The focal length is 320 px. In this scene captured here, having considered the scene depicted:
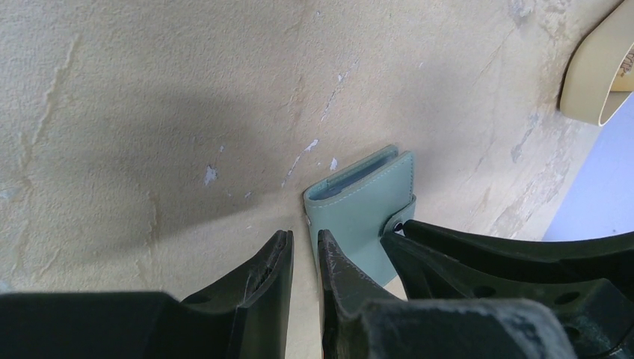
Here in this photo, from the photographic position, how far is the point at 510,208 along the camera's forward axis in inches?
16.67

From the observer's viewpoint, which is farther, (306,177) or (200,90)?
(306,177)

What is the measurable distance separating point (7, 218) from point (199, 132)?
6.6 cm

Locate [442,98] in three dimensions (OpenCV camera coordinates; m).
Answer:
(0.084, -0.058, 0.222)

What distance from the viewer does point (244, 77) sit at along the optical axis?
0.427 ft

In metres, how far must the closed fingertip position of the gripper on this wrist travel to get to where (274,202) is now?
0.030

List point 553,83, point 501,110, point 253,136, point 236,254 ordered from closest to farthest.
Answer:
point 253,136
point 236,254
point 501,110
point 553,83

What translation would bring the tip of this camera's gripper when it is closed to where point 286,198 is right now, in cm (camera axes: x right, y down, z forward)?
(-1.1, -1.6, 2.4)

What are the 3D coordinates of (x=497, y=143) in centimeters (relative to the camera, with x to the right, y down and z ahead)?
(17.1, -3.8, 31.0)

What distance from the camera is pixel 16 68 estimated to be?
89mm

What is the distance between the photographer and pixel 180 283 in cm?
15.3

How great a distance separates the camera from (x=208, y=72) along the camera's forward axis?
12.1 centimetres

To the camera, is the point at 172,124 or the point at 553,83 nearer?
the point at 172,124

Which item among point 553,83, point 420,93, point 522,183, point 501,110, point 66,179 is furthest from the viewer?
point 522,183

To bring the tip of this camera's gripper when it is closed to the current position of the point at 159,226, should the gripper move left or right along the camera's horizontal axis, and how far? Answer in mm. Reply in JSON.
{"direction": "left", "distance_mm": 61}

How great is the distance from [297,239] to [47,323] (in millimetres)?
162

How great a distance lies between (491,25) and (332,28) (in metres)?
0.142

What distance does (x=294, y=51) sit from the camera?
0.139 metres

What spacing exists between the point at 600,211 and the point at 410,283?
613 mm

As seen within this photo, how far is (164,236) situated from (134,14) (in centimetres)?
8.5

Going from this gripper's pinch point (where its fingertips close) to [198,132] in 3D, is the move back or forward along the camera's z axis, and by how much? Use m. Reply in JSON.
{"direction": "back", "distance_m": 0.020}

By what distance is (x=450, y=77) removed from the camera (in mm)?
217

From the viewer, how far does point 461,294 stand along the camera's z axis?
13.9 cm

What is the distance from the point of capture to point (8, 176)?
98 millimetres

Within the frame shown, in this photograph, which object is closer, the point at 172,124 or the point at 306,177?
the point at 172,124

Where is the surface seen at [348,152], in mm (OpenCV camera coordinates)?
(15, -17, 187)

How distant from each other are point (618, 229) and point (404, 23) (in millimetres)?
654
